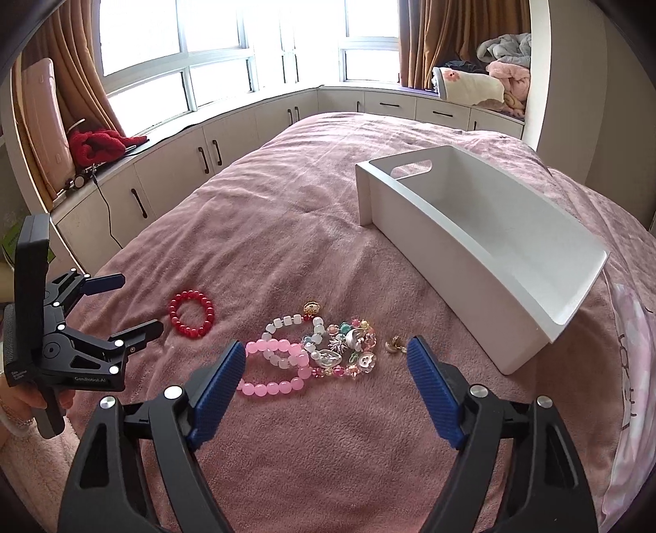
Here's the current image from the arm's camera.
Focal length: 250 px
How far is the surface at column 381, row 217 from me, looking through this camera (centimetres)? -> Roughly 33.0 cm.
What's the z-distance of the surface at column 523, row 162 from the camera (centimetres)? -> 41.7 cm, roughly.
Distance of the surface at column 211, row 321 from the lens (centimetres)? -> Maybe 26.7 cm.
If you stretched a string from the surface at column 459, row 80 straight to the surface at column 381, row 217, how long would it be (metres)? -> 1.462 m
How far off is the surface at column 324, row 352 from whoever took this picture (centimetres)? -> The camera is 23.4 cm from the surface at column 324, row 352.
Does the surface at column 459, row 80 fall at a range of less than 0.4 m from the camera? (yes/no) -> no
